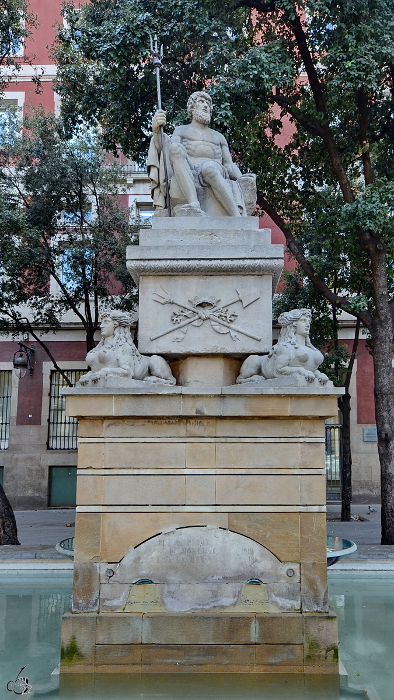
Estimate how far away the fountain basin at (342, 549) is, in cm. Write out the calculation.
Opposite edges: (328, 535), (328, 567)
Physical size ≈ 30.9 cm
Size in the image = 567 - 535 = 32 px
Focal length ≈ 590 px
Depth = focal length × physical size / size in the image = 590 × 30.9 / 32 = 569.7 cm
